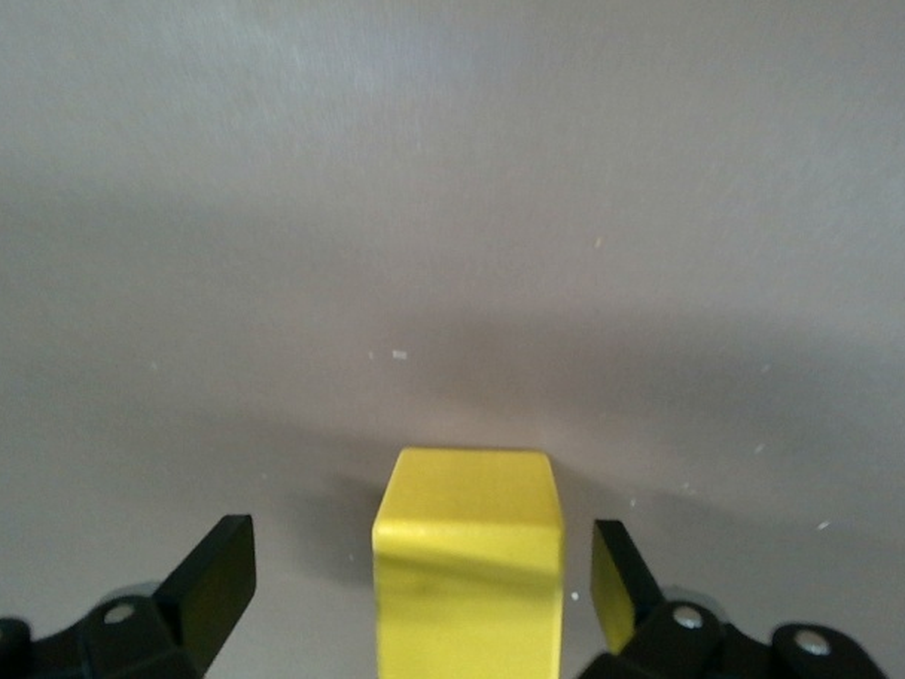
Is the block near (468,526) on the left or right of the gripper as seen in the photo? right
